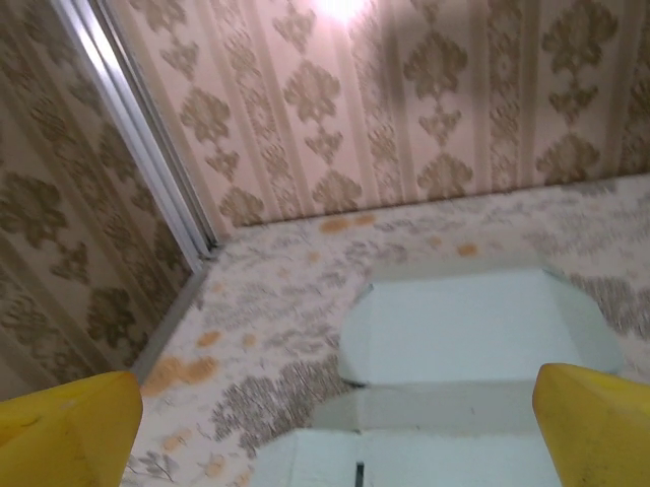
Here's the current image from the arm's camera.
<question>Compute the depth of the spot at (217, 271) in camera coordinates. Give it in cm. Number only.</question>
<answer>48.8</answer>
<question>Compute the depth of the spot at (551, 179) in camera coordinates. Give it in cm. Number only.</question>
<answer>48.0</answer>
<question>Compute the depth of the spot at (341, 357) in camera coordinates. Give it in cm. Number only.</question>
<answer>32.6</answer>
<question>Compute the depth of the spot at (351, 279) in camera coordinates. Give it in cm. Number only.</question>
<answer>41.6</answer>
